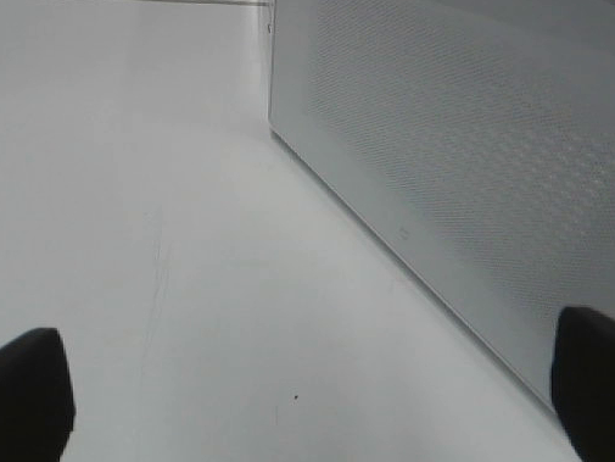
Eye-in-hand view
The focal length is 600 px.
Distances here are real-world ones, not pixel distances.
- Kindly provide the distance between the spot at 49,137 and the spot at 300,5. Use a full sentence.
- The direct distance between the spot at 49,137 and the spot at 300,5 works out to 0.255 m.
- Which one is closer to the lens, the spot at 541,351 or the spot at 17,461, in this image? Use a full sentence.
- Depth-wise, of the spot at 541,351 and the spot at 17,461, the nearer is the spot at 17,461.
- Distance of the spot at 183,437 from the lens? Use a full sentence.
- From the viewpoint of this photo, the spot at 183,437 is 0.358 m away.
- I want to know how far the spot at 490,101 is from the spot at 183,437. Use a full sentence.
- The vector from the spot at 490,101 to the spot at 183,437 has a length of 0.255 m.
